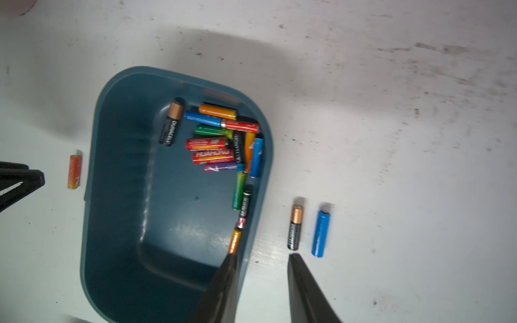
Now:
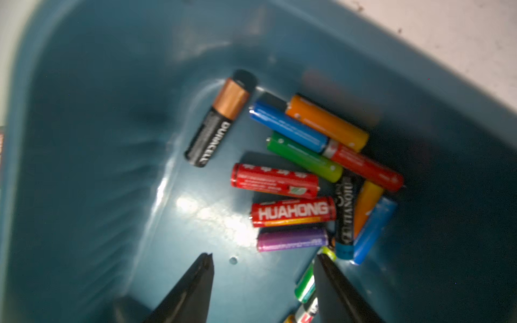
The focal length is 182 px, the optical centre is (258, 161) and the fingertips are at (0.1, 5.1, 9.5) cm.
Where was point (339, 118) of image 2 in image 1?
[222, 107]
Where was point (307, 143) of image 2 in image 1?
[212, 124]
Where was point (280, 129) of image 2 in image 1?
[199, 121]
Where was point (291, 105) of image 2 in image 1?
[199, 107]
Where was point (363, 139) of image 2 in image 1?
[234, 113]
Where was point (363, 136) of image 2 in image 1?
[234, 112]
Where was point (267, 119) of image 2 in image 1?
[192, 119]
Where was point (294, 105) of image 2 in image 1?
[201, 107]
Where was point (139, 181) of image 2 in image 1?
[140, 161]
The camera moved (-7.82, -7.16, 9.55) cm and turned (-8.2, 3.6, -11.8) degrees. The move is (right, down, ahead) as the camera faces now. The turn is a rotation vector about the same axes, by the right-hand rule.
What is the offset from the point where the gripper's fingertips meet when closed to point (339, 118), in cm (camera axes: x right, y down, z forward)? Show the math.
Match in image 1: (222, 107)
Lens distortion: small
With the camera's turn undone = (222, 107) rotated by (8.2, -3.6, 11.8) degrees = (223, 68)
Parallax in x = 223 - 339 = -116 px
Pixels from centre = 223 - 258 = -35 px
Depth = (focal length × move right - pixels from centre × move ahead) / parallax = (182 × (-7.82) - (-35) × 9.55) / (-116) = (-1423.24 - (-334.25)) / (-116) = -1088.99 / (-116) = 9.4 cm
Right of the camera = (x - centre x) × depth / focal length = (339 - 258) × 9.4 / 182 = 4.2 cm
Down from the camera = (y - centre y) × depth / focal length = (118 - 161) × 9.4 / 182 = -2.2 cm
Offset = (right, down, depth) - fingertips = (4.2, -2.2, 9.4) - (0.1, 5.1, 9.5) = (4.1, -7.3, -0.1) cm
Between the fingers? no
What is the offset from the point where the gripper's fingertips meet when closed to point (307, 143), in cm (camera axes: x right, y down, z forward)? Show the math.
Match in image 1: (212, 124)
Lens distortion: small
With the camera's turn undone = (212, 124) rotated by (8.2, -3.6, 11.8) degrees = (209, 85)
Parallax in x = 209 - 307 = -98 px
Pixels from centre = 209 - 258 = -49 px
Depth = (focal length × move right - pixels from centre × move ahead) / parallax = (182 × (-7.82) - (-49) × 9.55) / (-98) = (-1423.24 - (-467.95)) / (-98) = -955.29 / (-98) = 9.7 cm
Right of the camera = (x - centre x) × depth / focal length = (307 - 258) × 9.7 / 182 = 2.6 cm
Down from the camera = (y - centre y) × depth / focal length = (143 - 161) × 9.7 / 182 = -1.0 cm
Offset = (right, down, depth) - fingertips = (2.6, -1.0, 9.7) - (0.1, 5.1, 9.5) = (2.5, -6.1, 0.2) cm
Between the fingers? no
